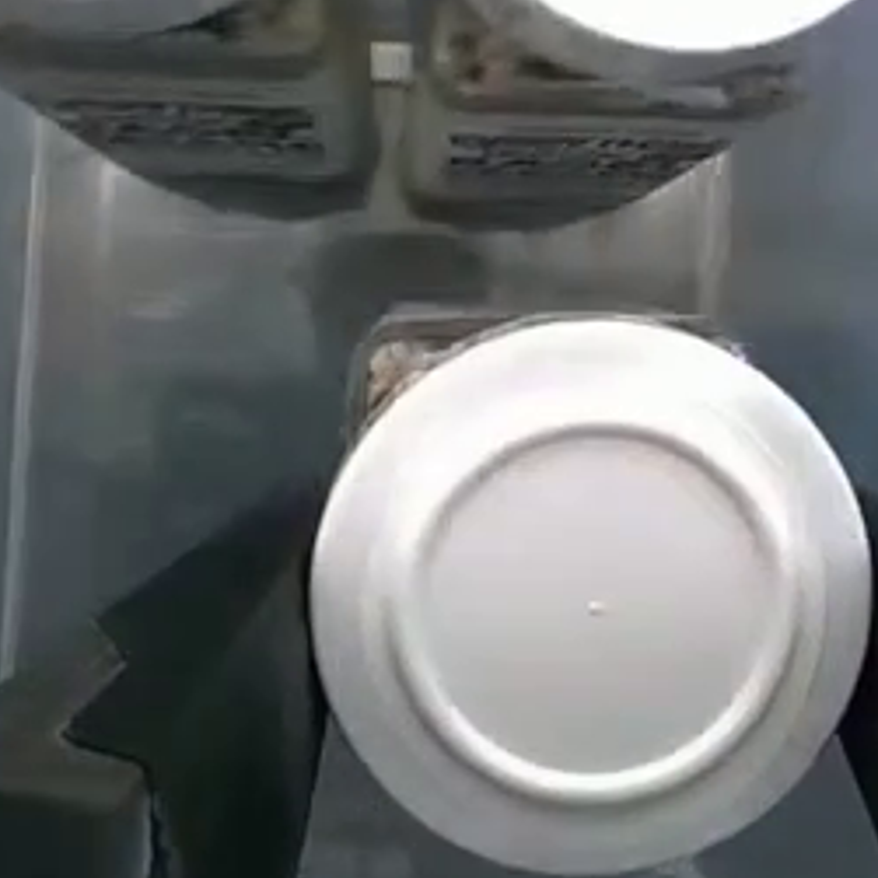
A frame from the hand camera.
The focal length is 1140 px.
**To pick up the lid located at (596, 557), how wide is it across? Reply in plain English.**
Probably around 0.044 m.

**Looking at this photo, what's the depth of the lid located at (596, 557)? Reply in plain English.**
0.088 m, roughly.

